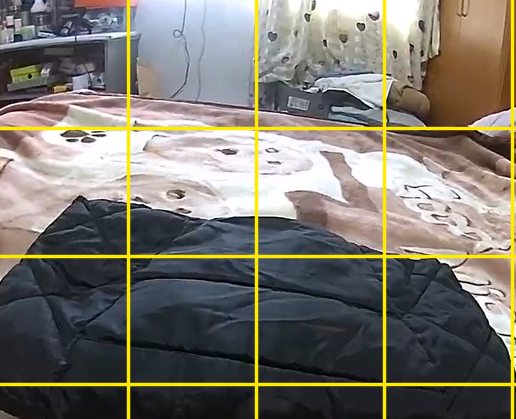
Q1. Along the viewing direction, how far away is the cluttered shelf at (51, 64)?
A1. 1871 millimeters

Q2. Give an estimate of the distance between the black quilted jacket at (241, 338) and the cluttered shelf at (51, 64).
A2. 2000 millimeters

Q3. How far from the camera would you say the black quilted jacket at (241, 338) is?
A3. 329 millimeters

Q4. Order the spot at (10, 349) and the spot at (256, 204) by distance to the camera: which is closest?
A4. The spot at (10, 349)

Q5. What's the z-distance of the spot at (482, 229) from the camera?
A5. 835 millimeters

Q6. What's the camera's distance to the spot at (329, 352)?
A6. 333 millimeters

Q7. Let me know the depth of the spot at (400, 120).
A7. 1866 millimeters

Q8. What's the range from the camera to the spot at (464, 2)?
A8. 1577 millimeters

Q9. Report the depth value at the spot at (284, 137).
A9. 1219 millimeters

